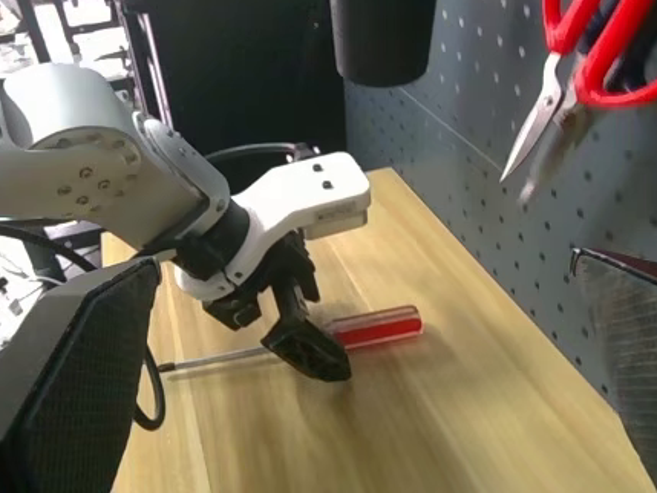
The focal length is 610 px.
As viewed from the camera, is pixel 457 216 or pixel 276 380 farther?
pixel 457 216

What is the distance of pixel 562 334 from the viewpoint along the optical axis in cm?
39.1

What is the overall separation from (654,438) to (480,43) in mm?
363

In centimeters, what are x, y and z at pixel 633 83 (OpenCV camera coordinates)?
(12.6, -6.8, 25.0)

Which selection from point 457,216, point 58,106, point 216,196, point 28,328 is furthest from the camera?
point 457,216

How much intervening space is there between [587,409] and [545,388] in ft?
0.084

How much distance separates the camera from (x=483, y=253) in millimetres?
473

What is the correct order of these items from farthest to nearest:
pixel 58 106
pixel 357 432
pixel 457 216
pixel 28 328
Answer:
pixel 457 216 > pixel 357 432 > pixel 58 106 > pixel 28 328

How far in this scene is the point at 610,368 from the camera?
9.8 cm

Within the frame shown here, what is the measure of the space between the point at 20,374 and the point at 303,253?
0.281m

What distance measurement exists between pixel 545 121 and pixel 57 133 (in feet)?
0.819

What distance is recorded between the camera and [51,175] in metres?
0.247

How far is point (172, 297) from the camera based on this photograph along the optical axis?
46.1 centimetres

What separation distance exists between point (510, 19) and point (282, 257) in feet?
0.655

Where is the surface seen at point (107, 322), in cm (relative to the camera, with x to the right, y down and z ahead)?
(-3.0, 1.0, 8.2)

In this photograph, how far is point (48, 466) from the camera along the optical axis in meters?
0.065

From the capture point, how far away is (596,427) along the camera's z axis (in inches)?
13.61

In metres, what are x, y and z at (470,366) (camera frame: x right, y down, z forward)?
(0.090, 0.076, 0.390)

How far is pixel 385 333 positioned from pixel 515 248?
10.9 centimetres

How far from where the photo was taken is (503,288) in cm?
45.4

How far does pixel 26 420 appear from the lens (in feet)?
0.203

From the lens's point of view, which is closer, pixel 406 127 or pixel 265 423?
pixel 265 423

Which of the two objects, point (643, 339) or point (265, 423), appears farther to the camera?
point (265, 423)
